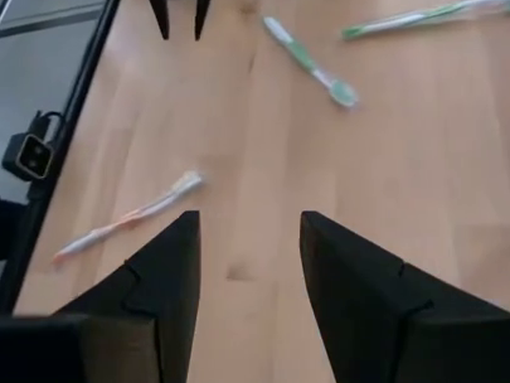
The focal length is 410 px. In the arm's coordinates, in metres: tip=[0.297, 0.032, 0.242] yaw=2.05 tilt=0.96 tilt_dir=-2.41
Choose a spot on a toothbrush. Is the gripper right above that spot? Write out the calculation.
Toothbrush: pixel (343, 93)
Spot straight below the gripper: (339, 348)
Error right in the picture ≈ 0.039 m
Error up in the picture ≈ 0.235 m
Picture right, in the arm's axes = (cos(yaw), sin(yaw)) = (cos(2.05), sin(2.05)) = (-0.461, 0.887)
Picture up, in the arm's axes = (-sin(yaw), cos(yaw)) = (-0.887, -0.461)
Move = error right * picture right + error up * picture up = 0.039 * (-0.461, 0.887) + 0.235 * (-0.887, -0.461) = (-0.226, -0.074) m
Goal = tip + move = (0.297, 0.032) + (-0.226, -0.074) = (0.071, -0.042) m
Length of the move = sqrt((-0.226)^2 + (-0.074)^2) = 0.238 m
Lined up (within 0.02 m)? 0.238 >= 0.02, so no
